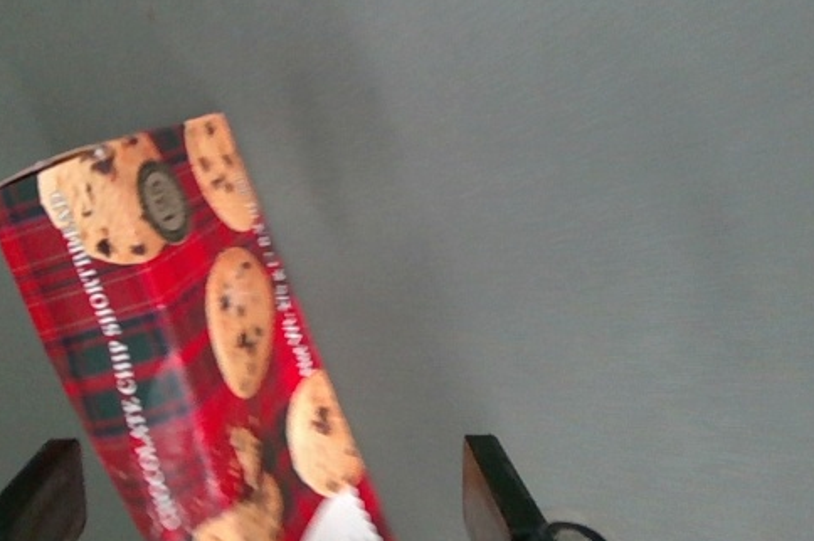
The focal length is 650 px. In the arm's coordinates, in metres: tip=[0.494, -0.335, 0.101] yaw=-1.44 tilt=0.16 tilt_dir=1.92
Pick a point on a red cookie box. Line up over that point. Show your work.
Red cookie box: pixel (115, 231)
Spot straight below the gripper: (322, 311)
Offset right in the image ≈ -0.044 m
Offset up in the image ≈ 0.050 m
Image right, in the arm's axes = (cos(yaw), sin(yaw)) = (cos(-1.44), sin(-1.44)) = (0.130, -0.991)
Image up, in the arm's axes = (-sin(yaw), cos(yaw)) = (0.991, 0.130)
Move = offset right × image right + offset up × image up = -0.044 × (0.130, -0.991) + 0.050 × (0.991, 0.130) = (0.044, 0.050) m
Goal = tip + move = (0.494, -0.335) + (0.044, 0.050) = (0.538, -0.285) m
Distance to move = √(0.044² + 0.050²) = 0.067 m
Already lined up (within 0.02 m)? 0.067 ≥ 0.02, so no
